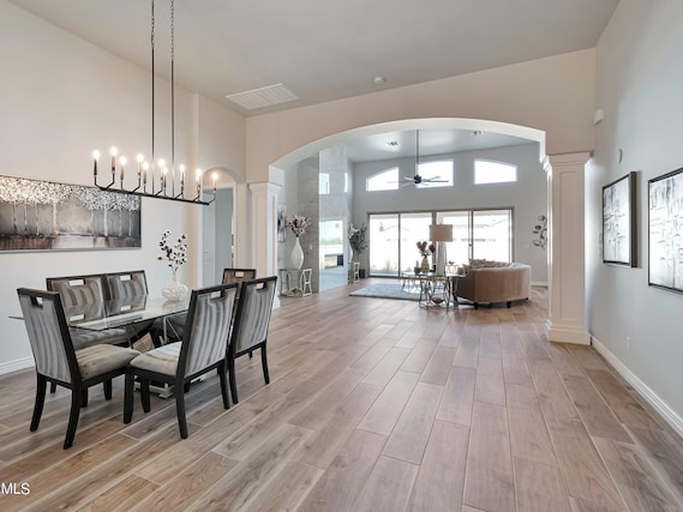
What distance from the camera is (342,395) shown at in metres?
2.81

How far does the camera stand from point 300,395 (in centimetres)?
280

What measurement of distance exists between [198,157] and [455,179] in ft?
27.4

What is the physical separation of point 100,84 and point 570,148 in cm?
569

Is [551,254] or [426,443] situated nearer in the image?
[426,443]

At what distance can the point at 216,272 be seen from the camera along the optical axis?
7.97 metres

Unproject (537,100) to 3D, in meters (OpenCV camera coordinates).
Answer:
(2.43, -1.95, 4.38)

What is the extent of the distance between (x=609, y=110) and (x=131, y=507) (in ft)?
16.7

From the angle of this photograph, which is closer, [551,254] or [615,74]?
[615,74]

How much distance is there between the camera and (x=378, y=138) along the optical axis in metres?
9.20

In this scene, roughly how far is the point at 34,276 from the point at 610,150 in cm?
608

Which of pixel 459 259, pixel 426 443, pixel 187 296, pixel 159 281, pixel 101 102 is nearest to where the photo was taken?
pixel 426 443

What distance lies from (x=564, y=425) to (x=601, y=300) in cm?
213

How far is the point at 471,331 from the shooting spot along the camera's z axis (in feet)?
16.2

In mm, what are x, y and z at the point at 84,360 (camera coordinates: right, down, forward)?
(-1663, 674, 2126)

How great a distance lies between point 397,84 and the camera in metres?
4.95

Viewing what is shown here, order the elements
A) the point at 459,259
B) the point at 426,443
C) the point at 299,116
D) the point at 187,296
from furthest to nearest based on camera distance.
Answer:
1. the point at 459,259
2. the point at 299,116
3. the point at 187,296
4. the point at 426,443

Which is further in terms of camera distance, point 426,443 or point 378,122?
point 378,122

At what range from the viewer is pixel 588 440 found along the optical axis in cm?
220

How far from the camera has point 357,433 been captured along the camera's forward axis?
2.24 m

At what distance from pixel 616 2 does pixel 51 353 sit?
549cm

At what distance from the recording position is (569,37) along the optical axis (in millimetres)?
3908

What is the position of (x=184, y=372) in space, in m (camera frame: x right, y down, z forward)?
(-1.02, 0.75, 2.16)
